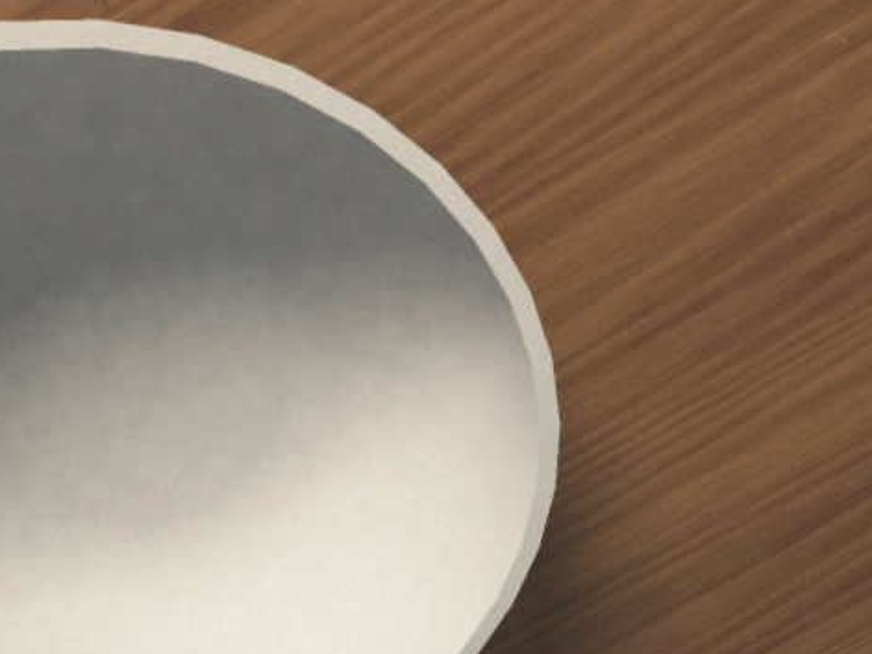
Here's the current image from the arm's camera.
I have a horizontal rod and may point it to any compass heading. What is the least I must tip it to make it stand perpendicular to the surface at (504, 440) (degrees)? 26
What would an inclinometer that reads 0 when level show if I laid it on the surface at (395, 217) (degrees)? 53
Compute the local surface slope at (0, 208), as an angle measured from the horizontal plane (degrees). 30
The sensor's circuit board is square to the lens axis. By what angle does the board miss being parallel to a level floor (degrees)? 27
